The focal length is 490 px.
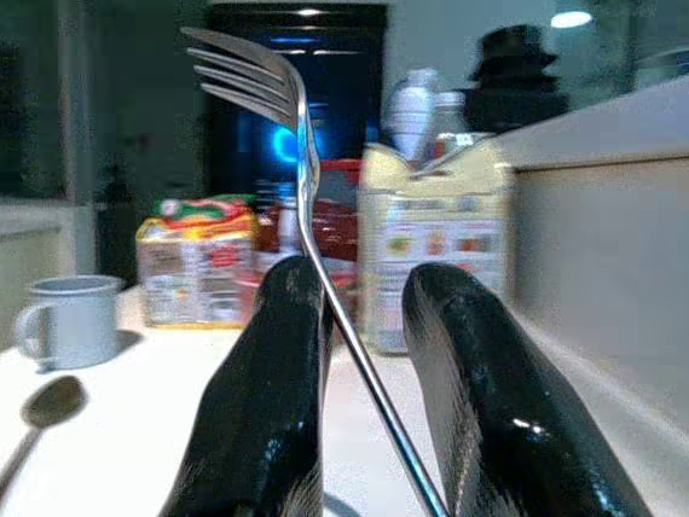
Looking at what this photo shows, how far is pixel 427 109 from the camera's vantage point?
0.717m

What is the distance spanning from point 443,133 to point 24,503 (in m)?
0.526

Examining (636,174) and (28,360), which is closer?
(636,174)

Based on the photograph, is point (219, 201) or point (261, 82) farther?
point (219, 201)

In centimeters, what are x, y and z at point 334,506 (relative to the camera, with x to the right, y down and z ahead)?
(-0.6, 13.9, 28.0)

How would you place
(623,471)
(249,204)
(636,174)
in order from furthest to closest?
(249,204) > (636,174) > (623,471)

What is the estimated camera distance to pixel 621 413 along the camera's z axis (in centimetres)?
35.7

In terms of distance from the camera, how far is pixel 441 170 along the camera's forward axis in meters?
0.536

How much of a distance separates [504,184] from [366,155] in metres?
0.146

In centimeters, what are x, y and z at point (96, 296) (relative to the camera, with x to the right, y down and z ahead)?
(-24.2, 3.7, 47.3)

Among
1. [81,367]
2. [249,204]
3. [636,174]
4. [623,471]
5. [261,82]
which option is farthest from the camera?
[249,204]

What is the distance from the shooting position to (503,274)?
0.504 meters

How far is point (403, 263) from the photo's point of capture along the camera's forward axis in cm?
50.4

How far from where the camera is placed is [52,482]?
292 mm

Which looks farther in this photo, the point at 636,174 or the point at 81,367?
the point at 81,367

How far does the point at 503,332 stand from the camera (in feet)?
0.232

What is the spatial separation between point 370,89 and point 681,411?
0.641m

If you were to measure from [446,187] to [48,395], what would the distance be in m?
0.400

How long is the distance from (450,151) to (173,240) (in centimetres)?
34.8

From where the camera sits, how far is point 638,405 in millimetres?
344

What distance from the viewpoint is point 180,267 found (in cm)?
59.1

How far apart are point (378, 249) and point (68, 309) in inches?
12.11

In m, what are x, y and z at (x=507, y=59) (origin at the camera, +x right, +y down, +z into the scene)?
(0.319, -0.390, 0.964)
